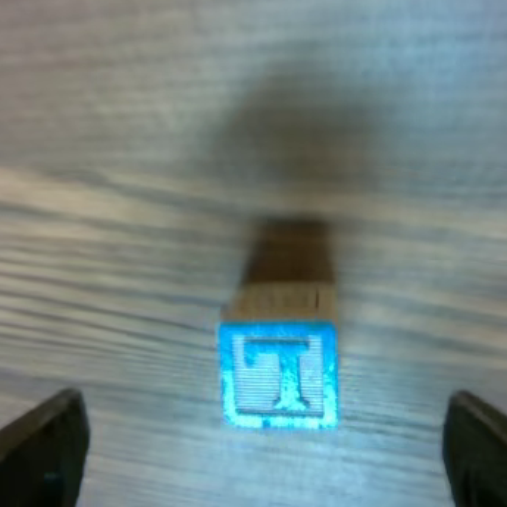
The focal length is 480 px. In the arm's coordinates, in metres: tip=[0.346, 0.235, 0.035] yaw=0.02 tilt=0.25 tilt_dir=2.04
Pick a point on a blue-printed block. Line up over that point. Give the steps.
Blue-printed block: pixel (278, 353)
Spot straight below the gripper: (272, 365)
Offset right in the image ~ 0.001 m
Offset up in the image ~ 0.003 m
Image right, in the arm's axes = (cos(yaw), sin(yaw)) = (cos(0.02), sin(0.02)) = (1.000, 0.020)
Image up, in the arm's axes = (-sin(yaw), cos(yaw)) = (-0.020, 1.000)
Move = offset right * image right + offset up * image up = 0.001 * (1.000, 0.020) + 0.003 * (-0.020, 1.000) = (0.001, 0.003) m
Goal = tip + move = (0.346, 0.235) + (0.001, 0.003) = (0.347, 0.238) m
Distance to move = sqrt(0.001**2 + 0.003**2) = 0.003 m
Lined up before moving (within 0.02 m)? 0.003 < 0.02, so yes
